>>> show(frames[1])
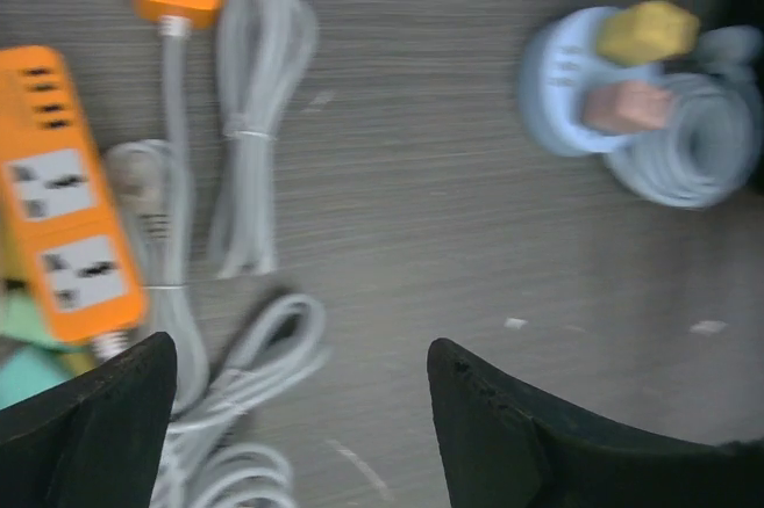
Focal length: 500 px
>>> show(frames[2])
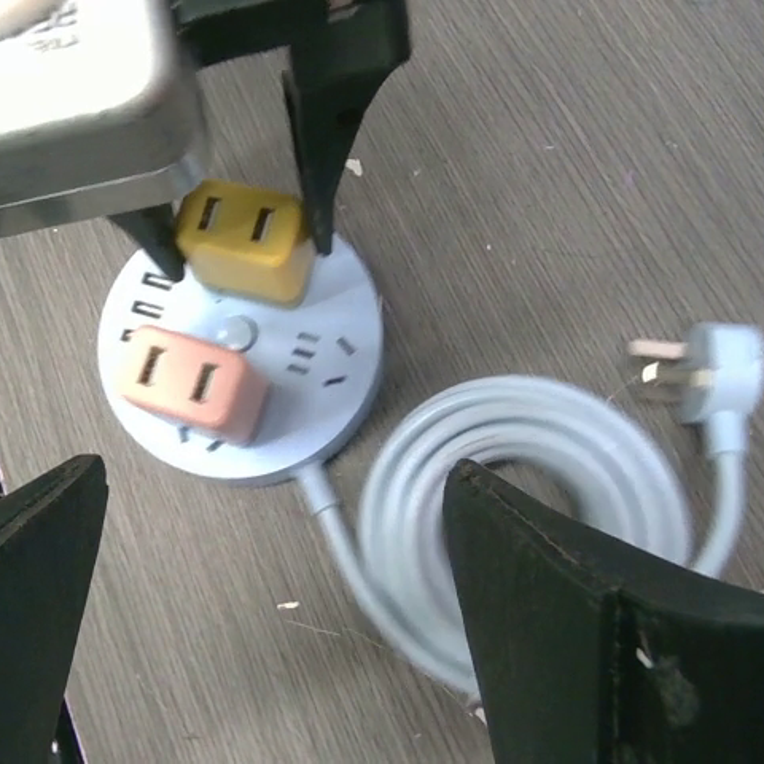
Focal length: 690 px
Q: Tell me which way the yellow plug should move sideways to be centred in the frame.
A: Right.
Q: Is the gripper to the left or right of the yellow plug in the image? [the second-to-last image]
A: Left.
